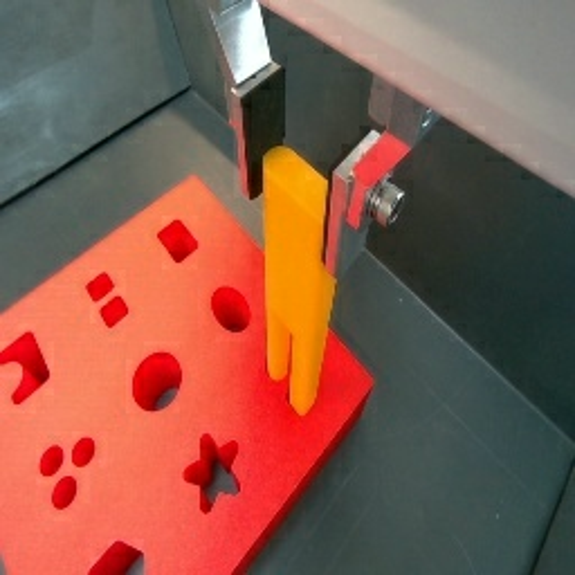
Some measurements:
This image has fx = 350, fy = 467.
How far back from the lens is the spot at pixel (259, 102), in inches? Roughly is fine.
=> Maybe 5 inches.
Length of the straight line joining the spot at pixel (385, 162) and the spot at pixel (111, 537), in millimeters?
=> 221 millimeters
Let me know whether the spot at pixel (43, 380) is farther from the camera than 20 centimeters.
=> yes
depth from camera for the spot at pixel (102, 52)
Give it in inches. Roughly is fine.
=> It's roughly 17 inches from the lens.
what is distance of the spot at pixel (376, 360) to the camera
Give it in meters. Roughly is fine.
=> Looks like 0.32 meters.
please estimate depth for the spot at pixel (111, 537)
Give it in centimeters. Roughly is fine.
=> 21 centimeters.
